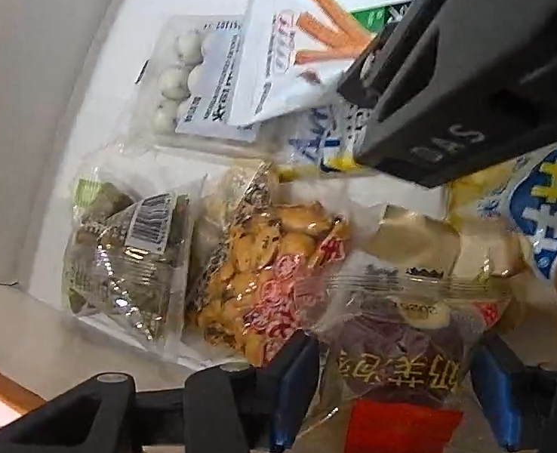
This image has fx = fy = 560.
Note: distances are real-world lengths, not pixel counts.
Input: Judging from the image, how far is point column 122, row 414 from point column 179, row 346? Use a full sentence.
Output: distance from point column 122, row 414 to point column 179, row 346 is roughly 11.3 cm
Input: Judging from the image, how far is point column 263, row 0 from point column 515, row 268? Use a full sentence.
Output: distance from point column 263, row 0 to point column 515, row 268 is roughly 14.3 cm
Input: Judging from the image, how far is point column 548, row 238 from point column 358, row 380? Use a full sentence.
Output: distance from point column 548, row 238 to point column 358, row 380 is roughly 6.3 cm
Input: Could you check which is nearer to the camera, point column 515, row 268 or point column 263, row 0? Use a full sentence.
Output: Between point column 515, row 268 and point column 263, row 0, the one more in the foreground is point column 515, row 268.
Input: camera distance: point column 358, row 380 less than point column 179, row 346? Yes or no?
Output: Yes
Input: What's the depth of point column 38, row 274 in this frame? Use a full sentence.
Output: Seen from the camera, point column 38, row 274 lies at a depth of 24.7 cm.
Input: Range to point column 122, row 414? Use a full sentence.
Output: Seen from the camera, point column 122, row 414 lies at a depth of 8.6 cm.
